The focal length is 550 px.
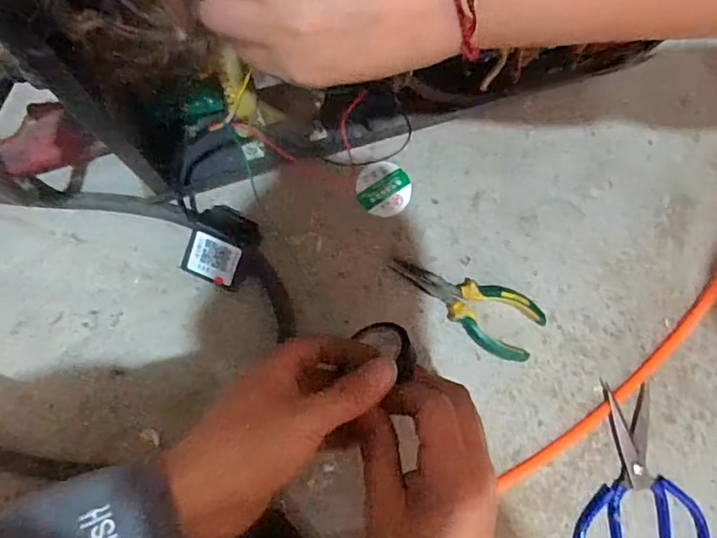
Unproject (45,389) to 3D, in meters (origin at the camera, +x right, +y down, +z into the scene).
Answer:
(-0.274, 0.106, 0.476)

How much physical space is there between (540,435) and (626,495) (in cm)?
10.2

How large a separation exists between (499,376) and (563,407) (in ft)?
0.242

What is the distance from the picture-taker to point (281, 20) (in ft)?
0.789

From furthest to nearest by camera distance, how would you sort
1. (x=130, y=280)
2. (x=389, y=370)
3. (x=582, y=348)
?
(x=582, y=348), (x=130, y=280), (x=389, y=370)

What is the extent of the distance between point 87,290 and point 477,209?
0.372 metres

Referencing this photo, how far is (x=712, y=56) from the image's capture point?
58.0 centimetres

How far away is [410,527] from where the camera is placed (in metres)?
0.320

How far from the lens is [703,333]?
560 millimetres

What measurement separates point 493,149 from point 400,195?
0.105 m

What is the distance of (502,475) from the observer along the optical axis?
1.720 feet

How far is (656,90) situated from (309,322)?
427 mm

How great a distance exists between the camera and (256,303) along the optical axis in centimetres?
50.2

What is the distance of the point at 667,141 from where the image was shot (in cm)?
56.4

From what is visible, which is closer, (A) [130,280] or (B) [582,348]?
(A) [130,280]

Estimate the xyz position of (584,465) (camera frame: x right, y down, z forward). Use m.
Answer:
(0.221, 0.192, 0.538)

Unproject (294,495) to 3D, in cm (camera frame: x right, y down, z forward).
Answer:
(-5.8, 20.6, 49.8)

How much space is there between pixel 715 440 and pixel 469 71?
1.458ft

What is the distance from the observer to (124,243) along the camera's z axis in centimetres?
49.3

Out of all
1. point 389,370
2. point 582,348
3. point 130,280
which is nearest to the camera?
point 389,370

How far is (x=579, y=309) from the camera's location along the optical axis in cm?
54.8

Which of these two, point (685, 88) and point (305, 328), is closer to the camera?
point (305, 328)

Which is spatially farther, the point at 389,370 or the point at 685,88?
the point at 685,88
